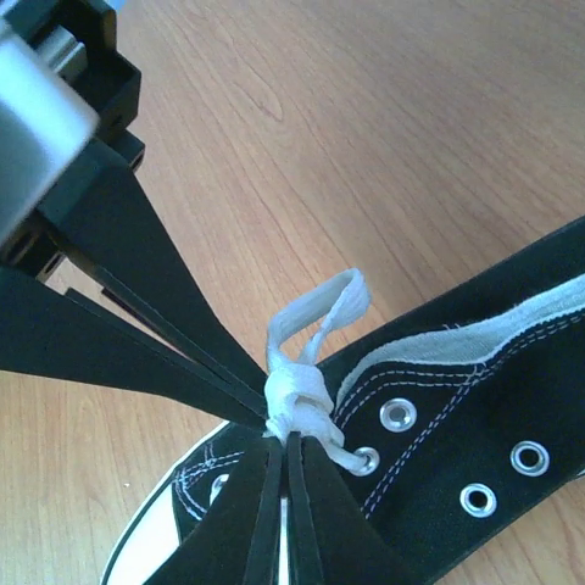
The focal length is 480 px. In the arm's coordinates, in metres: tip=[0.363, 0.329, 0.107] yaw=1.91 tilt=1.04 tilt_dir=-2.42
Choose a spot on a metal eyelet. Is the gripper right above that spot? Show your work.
Metal eyelet: at (397, 411)
Going straight down, the gripper lands at: (379, 483)
Offset right in the image ≈ 0.010 m
Offset up in the image ≈ 0.018 m
Image right, in the arm's axes = (cos(yaw), sin(yaw)) = (cos(1.91), sin(1.91)) = (-0.333, 0.943)
Image up, in the arm's axes = (-sin(yaw), cos(yaw)) = (-0.943, -0.333)
Move = offset right × image right + offset up × image up = 0.010 × (-0.333, 0.943) + 0.018 × (-0.943, -0.333) = (-0.020, 0.003) m
Goal = tip + move = (0.363, 0.329) + (-0.020, 0.003) = (0.343, 0.332) m
Distance to move = √((-0.020)² + 0.003²) = 0.02022 m
Lined up (within 0.02 m)? 0.02022 ≥ 0.02, so no
